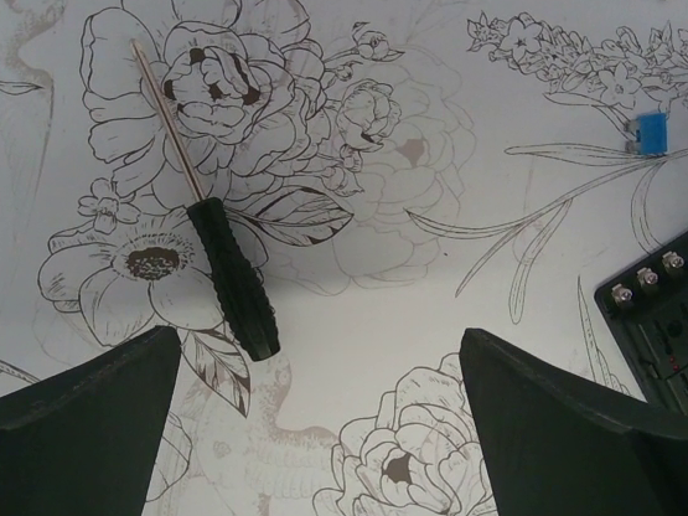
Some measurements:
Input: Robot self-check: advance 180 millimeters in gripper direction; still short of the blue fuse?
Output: no
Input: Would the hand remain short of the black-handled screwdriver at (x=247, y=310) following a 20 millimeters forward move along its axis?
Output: yes
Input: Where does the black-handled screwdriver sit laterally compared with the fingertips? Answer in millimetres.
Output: left by 27 millimeters
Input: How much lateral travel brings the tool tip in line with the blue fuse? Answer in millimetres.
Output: right by 165 millimeters
